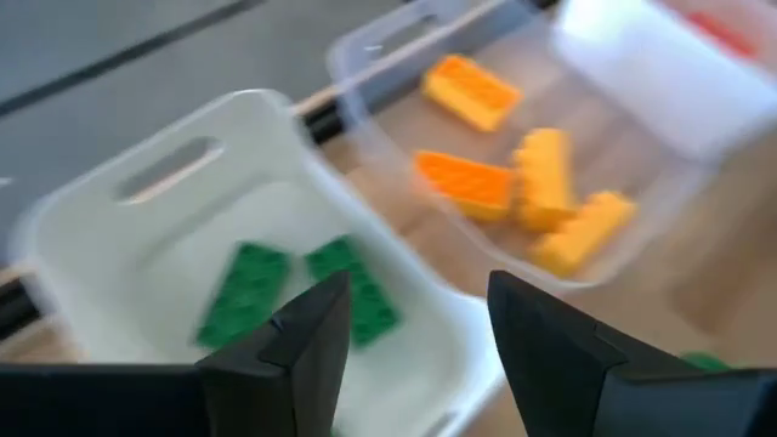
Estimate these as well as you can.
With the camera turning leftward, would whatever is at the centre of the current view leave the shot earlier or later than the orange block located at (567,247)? later
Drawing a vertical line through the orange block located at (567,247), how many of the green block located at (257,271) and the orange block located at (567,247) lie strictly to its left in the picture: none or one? one
